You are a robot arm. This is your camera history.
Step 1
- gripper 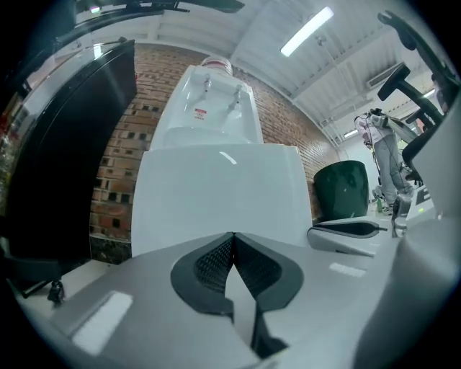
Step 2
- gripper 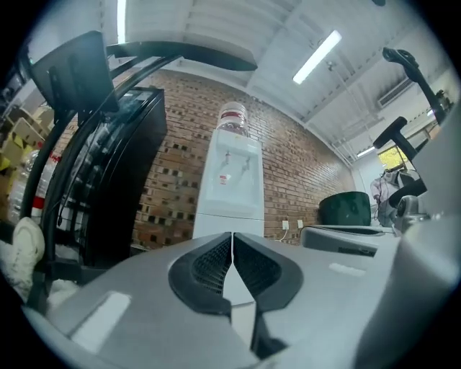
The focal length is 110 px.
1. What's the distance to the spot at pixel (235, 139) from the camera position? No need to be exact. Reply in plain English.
Estimated at 546mm.
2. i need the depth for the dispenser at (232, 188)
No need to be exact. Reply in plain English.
Estimated at 491mm.
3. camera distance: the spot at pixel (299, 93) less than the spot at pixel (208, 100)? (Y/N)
N.
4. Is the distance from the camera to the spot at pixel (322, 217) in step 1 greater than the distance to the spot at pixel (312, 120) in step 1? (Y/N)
N.
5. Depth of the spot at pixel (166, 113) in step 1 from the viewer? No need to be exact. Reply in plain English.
The depth is 207mm.
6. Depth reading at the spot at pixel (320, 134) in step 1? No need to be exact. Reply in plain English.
It's roughly 2375mm from the lens.
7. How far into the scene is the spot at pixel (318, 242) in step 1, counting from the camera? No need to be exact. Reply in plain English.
That's 102mm.
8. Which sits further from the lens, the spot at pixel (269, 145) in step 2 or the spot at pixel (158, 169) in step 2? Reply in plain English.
The spot at pixel (269, 145) in step 2, I'd say.
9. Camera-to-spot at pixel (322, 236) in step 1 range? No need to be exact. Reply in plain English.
99mm, roughly.
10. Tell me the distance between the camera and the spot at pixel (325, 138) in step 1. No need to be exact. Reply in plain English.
Close to 2652mm.
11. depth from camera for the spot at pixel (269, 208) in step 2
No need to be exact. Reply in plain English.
That's 975mm.
